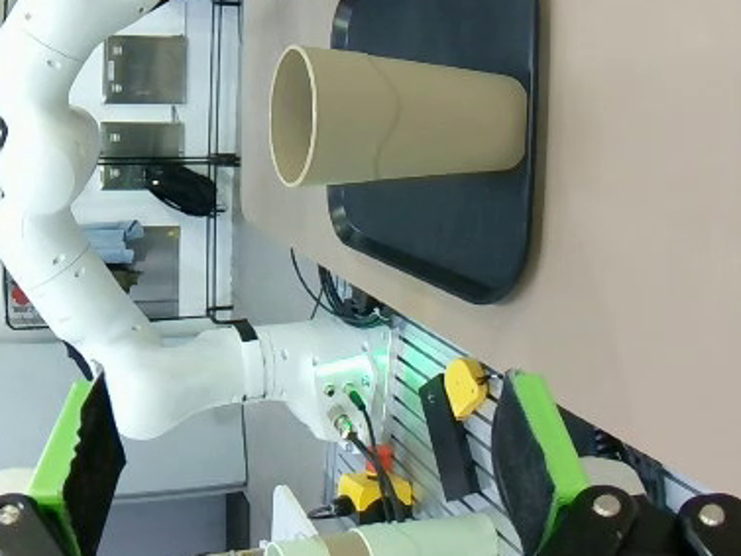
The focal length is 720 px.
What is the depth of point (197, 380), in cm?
91.2
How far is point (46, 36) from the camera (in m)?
0.747
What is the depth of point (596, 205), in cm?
39.8
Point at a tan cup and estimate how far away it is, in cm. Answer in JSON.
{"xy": [356, 116], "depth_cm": 39.8}
